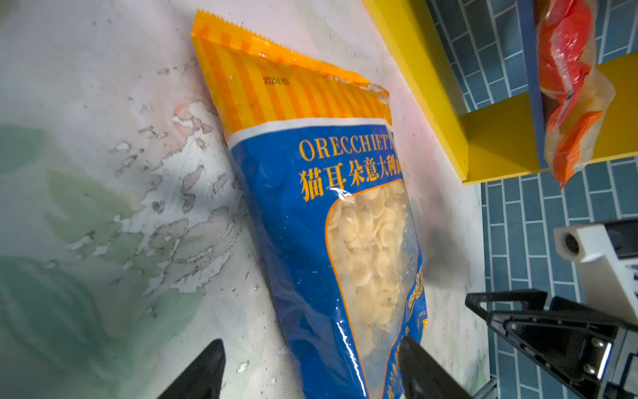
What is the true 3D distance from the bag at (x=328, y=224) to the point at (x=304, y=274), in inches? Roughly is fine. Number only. 1
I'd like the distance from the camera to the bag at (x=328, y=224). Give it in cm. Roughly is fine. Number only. 13
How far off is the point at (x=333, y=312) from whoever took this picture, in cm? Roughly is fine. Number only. 13
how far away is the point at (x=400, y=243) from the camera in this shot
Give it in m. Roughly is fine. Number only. 0.19
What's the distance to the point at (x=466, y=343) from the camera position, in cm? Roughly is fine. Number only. 46
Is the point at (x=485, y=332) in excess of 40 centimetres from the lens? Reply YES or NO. YES
